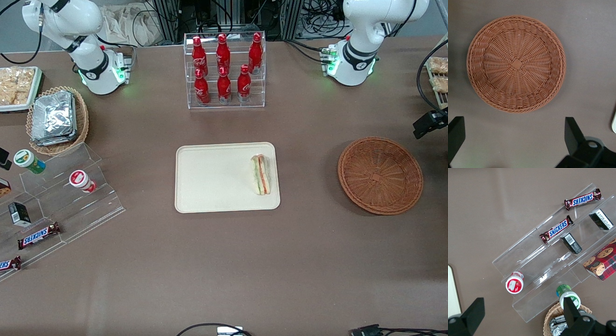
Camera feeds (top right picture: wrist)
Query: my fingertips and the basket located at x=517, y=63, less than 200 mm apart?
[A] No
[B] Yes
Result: A
